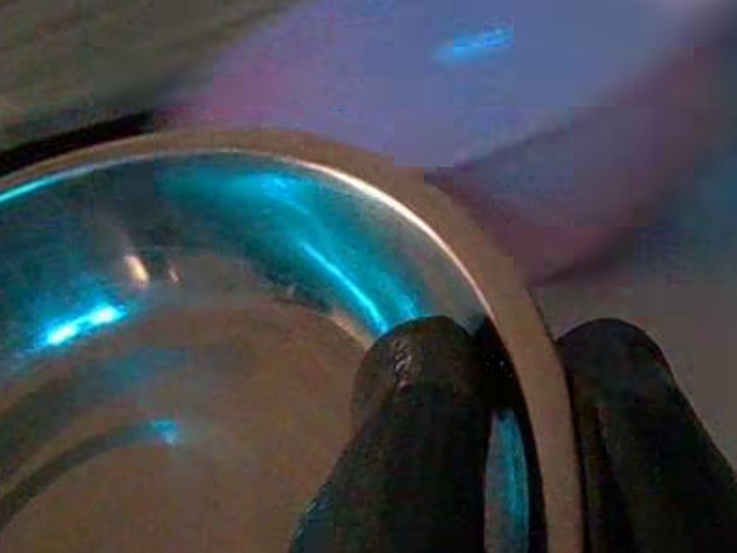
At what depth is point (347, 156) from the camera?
0.125 metres

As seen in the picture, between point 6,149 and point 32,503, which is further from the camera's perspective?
point 6,149

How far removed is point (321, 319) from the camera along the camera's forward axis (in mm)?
140

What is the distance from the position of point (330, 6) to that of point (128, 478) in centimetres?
15.0

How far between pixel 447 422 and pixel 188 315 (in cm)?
9.3

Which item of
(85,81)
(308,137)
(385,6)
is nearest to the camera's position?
(308,137)

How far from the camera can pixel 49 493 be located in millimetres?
145

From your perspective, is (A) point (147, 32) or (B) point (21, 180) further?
(A) point (147, 32)

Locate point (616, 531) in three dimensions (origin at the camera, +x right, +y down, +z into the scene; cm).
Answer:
(2.1, 2.2, 6.3)

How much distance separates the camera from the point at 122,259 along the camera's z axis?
0.156 meters

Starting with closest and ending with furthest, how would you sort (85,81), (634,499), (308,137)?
(634,499) → (308,137) → (85,81)

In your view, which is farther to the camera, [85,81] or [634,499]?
[85,81]

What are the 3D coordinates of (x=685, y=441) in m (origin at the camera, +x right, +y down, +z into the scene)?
(0.029, 0.015, 0.065)

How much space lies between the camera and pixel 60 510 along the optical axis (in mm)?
141

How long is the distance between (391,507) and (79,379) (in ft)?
0.364

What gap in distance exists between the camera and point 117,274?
0.157 metres

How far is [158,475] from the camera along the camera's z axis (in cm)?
13.8

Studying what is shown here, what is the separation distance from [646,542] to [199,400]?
0.331 ft

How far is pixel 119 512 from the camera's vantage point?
136 mm

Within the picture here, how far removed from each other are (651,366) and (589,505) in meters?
0.017

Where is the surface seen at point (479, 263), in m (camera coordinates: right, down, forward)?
(0.015, -0.002, 0.099)

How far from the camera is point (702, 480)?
6.1cm

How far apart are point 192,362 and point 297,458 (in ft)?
0.109
